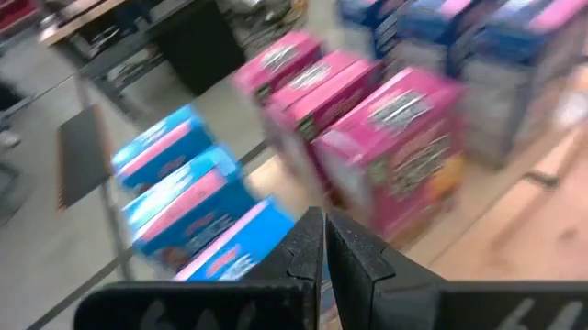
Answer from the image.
What's the length of the vector from pixel (10, 120) to pixel (563, 242)? I need it in cm. Reply in plain English. -> Measured point to point, pixel (10, 120) and pixel (563, 242) are 495.0 cm apart.
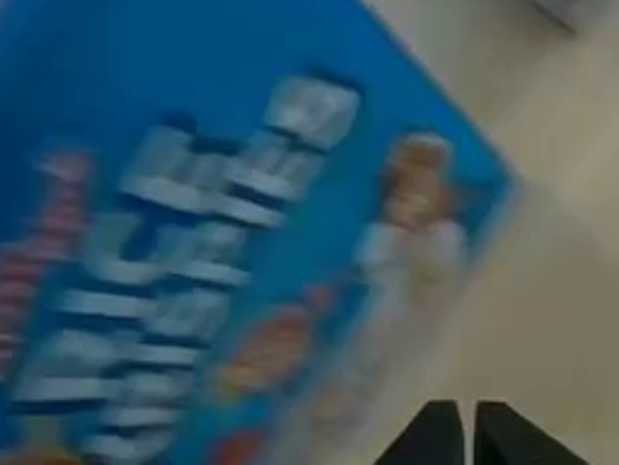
What's the length of the vector from pixel (591, 400) to pixel (240, 23)? I need it in cm. Reply in plain English. -> Measured point to point, pixel (591, 400) and pixel (240, 23) are 10.7 cm apart.
